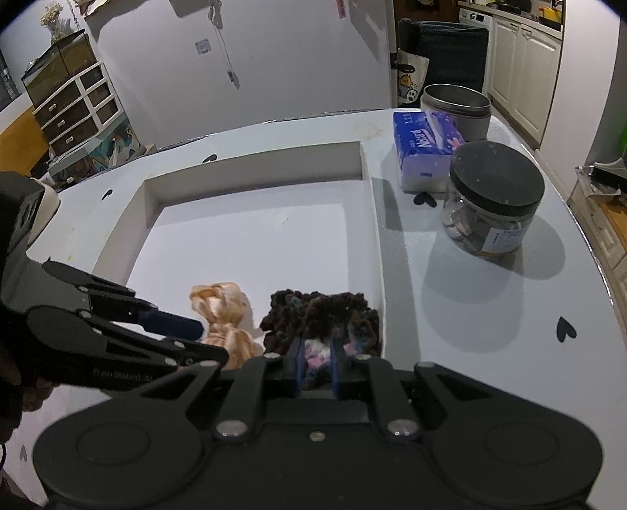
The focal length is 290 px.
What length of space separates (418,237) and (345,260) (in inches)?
3.19

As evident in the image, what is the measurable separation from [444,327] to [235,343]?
6.79 inches

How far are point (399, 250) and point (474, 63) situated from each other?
3.683 ft

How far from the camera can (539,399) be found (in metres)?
0.175

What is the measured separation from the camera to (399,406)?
2.50 inches

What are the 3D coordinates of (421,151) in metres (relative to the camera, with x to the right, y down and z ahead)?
(0.110, -0.131, 0.282)

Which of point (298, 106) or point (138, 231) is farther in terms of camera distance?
point (298, 106)

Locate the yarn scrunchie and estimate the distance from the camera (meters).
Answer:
(321,313), 0.192 meters

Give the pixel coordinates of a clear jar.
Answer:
(491, 204)

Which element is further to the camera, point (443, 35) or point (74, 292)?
point (443, 35)

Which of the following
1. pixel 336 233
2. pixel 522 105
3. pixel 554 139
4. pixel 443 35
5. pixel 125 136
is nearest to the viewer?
pixel 336 233

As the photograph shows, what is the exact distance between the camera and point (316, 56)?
0.843m

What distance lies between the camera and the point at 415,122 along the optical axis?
0.315 meters

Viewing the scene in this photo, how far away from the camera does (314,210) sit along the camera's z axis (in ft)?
1.081

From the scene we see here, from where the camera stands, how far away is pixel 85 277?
164mm

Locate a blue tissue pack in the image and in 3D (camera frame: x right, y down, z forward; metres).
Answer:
[424,147], at (0.114, -0.136, 0.282)

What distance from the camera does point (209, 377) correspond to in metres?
0.079

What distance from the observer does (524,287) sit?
0.233m

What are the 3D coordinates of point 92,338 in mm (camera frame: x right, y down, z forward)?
(-111, 32, 108)

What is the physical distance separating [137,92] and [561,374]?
1.499 meters
